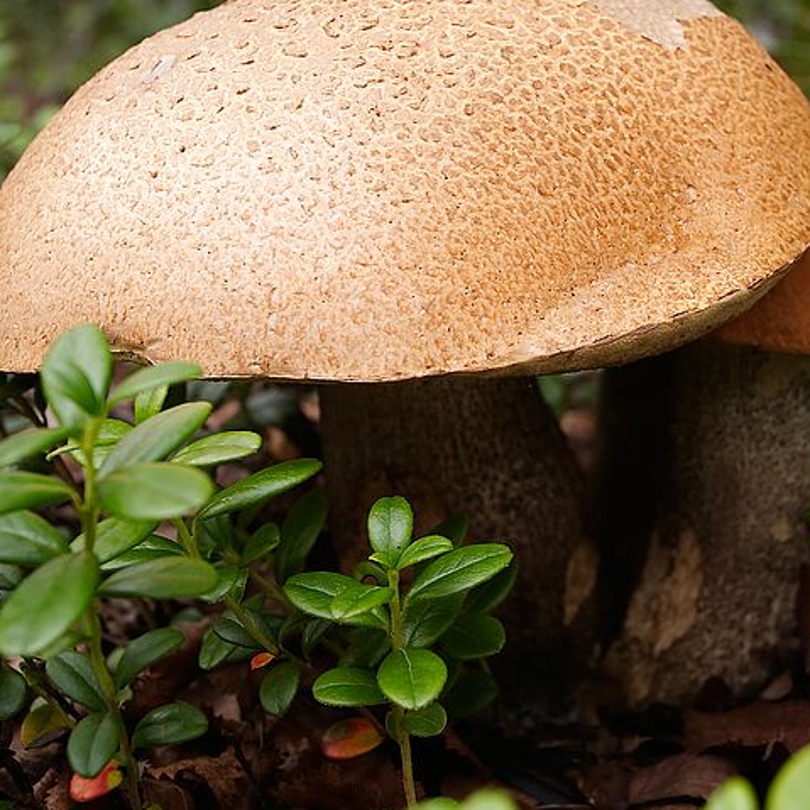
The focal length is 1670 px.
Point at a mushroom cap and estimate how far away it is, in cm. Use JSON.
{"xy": [410, 176], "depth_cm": 21.8}
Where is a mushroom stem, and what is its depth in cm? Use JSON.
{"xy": [709, 516], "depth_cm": 28.8}
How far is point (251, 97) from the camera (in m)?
0.227
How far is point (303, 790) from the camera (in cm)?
25.1
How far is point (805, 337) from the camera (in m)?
0.257
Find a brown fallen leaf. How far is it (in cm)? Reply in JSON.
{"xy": [777, 726], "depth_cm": 27.6}
